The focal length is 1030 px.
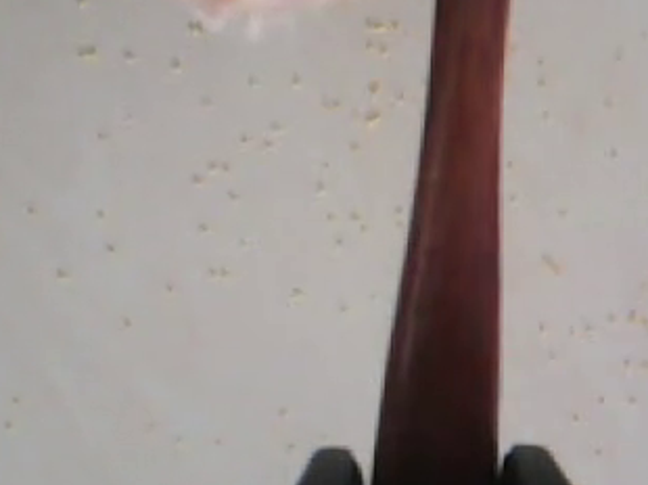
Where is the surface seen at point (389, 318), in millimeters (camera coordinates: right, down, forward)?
(18, 21, 288)

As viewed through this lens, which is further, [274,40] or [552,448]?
[552,448]

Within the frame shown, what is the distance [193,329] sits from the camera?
0.953 ft

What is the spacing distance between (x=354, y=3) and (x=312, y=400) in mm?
111

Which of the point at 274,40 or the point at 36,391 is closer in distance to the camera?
the point at 274,40

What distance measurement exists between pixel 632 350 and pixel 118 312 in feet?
0.475

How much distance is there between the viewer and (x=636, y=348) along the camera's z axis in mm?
290

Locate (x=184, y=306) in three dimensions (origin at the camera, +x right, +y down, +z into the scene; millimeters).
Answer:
(-38, 18, 289)

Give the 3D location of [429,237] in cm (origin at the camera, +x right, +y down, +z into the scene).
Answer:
(1.1, -0.1, 10.5)

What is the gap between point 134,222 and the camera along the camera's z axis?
0.284 metres

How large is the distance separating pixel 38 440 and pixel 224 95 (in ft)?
0.360

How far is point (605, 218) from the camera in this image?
0.281 m

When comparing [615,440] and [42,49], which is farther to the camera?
[615,440]

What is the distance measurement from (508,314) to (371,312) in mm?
39

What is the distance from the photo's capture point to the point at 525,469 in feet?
0.355

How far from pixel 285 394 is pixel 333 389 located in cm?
1.4

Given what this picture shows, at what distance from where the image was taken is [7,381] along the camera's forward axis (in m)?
0.294

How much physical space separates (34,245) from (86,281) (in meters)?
0.016

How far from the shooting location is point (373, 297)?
0.943 feet

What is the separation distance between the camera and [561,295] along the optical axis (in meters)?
0.286

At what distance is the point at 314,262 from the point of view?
0.937 feet
